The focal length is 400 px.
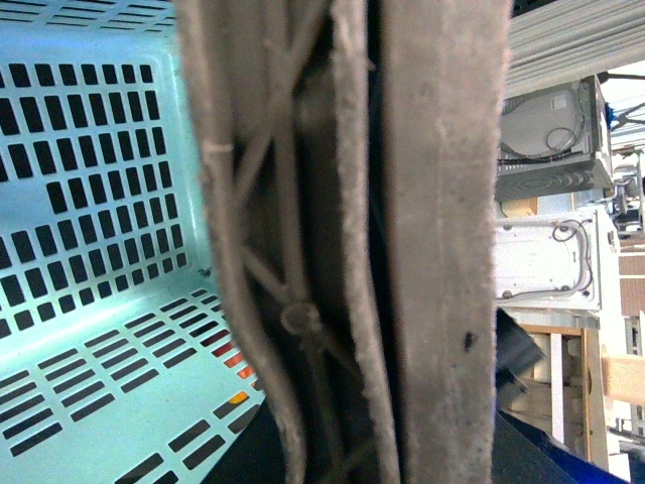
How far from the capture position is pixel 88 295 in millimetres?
300

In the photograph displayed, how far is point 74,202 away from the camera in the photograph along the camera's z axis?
10.92 inches

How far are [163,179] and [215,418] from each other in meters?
0.190

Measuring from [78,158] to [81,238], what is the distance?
5.6cm

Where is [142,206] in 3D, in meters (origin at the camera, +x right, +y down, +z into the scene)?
(-0.141, -0.032, 0.315)

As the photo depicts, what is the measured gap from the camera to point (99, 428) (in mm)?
228

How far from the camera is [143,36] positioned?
0.868 feet

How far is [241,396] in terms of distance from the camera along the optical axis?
25.0cm

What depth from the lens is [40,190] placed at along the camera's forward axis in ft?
0.858

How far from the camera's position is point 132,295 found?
323mm

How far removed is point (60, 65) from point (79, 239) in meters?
0.115

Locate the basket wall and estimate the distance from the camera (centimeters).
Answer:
(91, 202), 28.5 centimeters

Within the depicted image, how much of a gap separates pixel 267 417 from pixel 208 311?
282 mm

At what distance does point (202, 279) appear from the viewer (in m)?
0.364

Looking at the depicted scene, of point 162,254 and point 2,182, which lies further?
point 162,254

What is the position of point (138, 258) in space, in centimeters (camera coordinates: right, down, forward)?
(-14.8, 1.0, 32.2)
